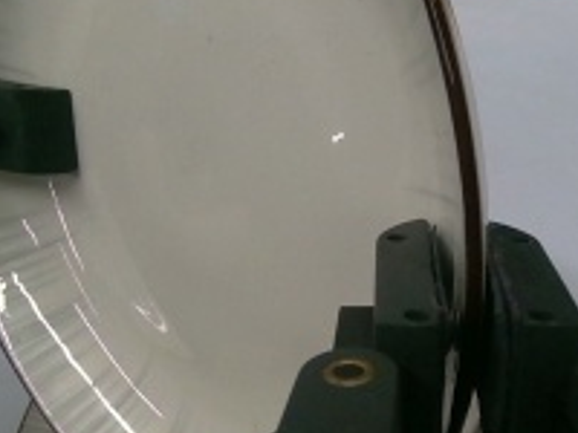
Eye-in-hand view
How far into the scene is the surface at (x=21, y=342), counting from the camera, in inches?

7.9

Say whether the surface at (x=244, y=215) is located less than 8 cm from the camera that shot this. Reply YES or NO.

NO

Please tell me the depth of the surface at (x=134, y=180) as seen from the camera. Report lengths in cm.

19.2

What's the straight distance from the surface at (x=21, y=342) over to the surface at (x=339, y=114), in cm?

12.8

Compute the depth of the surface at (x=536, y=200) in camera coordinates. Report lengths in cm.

28.1

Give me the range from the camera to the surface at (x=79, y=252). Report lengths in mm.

205

